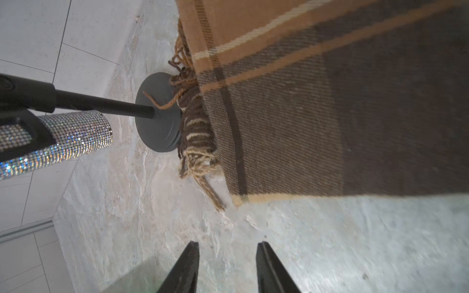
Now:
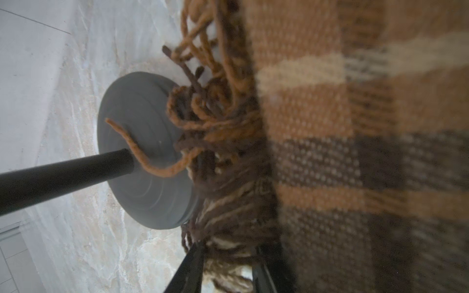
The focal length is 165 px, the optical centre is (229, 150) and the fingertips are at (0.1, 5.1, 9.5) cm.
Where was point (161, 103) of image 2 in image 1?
[167, 80]
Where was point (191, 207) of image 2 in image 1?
[180, 125]
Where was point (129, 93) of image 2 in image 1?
[153, 80]
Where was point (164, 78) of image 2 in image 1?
[168, 74]
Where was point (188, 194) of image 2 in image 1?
[179, 117]
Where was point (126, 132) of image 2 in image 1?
[150, 96]
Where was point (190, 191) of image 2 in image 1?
[179, 115]
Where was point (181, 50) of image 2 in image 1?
[174, 59]
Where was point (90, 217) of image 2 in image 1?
[121, 173]
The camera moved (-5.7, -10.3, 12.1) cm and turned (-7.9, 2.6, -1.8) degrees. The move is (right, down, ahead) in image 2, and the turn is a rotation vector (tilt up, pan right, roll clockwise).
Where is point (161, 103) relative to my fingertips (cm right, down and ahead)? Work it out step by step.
Match in image 1: (167, 80)
Lens distortion: small, but non-square pixels can throw off triangulation
Depth by eye ~ 11.6 cm
Right of the camera ~ -4.8 cm
Down from the camera ~ -3.1 cm
From the fingertips = (right, down, depth) - fingertips = (-4.8, -3.1, 11.6) - (0.1, 5.1, 9.5) = (-4.9, -8.2, 2.1) cm
Between the fingers? no
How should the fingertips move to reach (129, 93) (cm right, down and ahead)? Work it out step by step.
Match in image 1: (153, 80)
Lens distortion: small, but non-square pixels can throw off triangulation
Depth by eye ~ 12.7 cm
Right of the camera ~ -7.8 cm
Down from the camera ~ -4.1 cm
From the fingertips = (right, down, depth) - fingertips = (-7.8, -4.1, 12.7) - (0.1, 5.1, 9.5) = (-7.9, -9.2, 3.2) cm
Between the fingers? no
